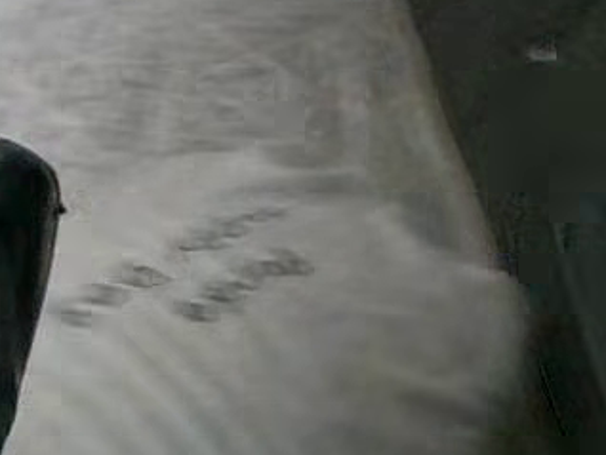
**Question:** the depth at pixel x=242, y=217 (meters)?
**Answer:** roughly 0.453 meters

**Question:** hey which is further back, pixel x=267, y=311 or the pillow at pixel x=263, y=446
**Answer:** pixel x=267, y=311

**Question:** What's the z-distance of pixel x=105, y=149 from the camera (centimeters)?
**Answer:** roughly 73.0 centimeters

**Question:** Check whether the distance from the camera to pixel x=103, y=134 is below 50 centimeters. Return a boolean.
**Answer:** false

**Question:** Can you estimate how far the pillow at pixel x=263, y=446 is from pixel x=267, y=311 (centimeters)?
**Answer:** roughly 7.3 centimeters

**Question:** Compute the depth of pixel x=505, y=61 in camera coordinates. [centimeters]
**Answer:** roughly 69.6 centimeters

